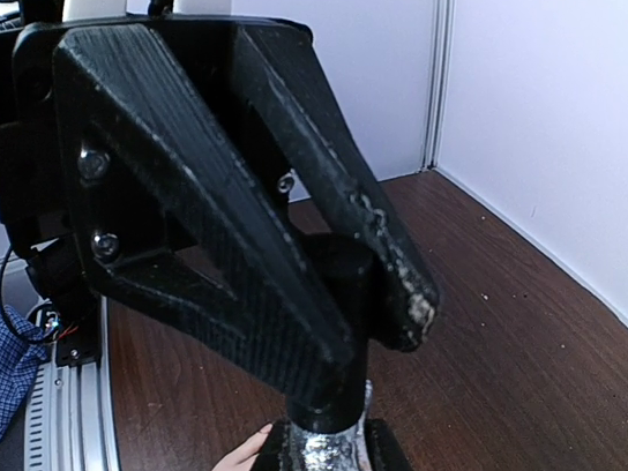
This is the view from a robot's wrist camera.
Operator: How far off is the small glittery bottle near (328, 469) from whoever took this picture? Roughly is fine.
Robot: ~3 inches
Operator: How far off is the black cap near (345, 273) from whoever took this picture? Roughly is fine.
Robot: ~2 inches
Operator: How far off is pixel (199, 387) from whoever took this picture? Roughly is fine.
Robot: ~17 inches
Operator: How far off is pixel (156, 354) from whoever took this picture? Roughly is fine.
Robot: ~18 inches
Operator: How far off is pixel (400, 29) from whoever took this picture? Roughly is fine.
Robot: ~27 inches
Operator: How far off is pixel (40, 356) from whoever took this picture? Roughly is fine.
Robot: ~17 inches
